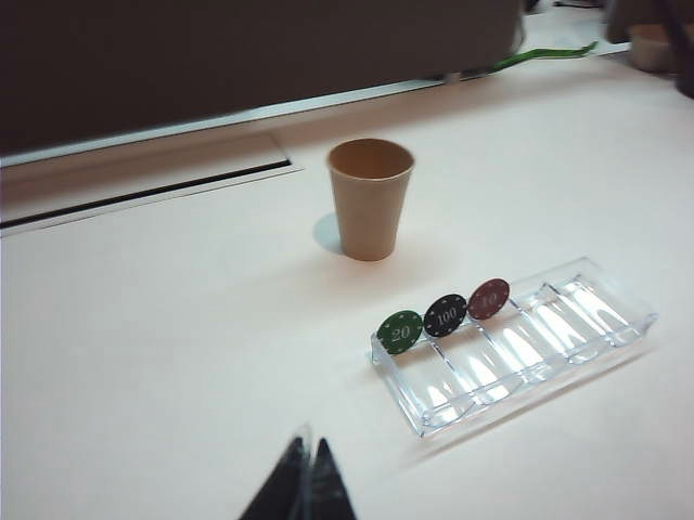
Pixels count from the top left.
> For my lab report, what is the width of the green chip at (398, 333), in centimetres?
I'd estimate 3.3 cm.
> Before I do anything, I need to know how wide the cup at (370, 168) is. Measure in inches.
Roughly 2.3 in.
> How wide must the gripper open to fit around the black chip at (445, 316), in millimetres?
Around 38 mm, I'd say.
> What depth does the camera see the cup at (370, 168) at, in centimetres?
I'd say 44.9 cm.
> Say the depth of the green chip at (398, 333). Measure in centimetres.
Estimated at 35.8 cm.
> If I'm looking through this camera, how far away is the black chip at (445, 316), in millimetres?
I'd estimate 373 mm.
